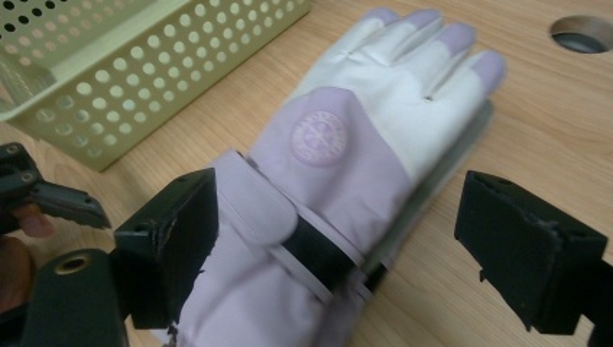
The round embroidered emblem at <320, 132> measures 0.028 meters across.
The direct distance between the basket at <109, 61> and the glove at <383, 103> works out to 0.191 meters.
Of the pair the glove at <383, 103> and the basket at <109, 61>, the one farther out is the basket.
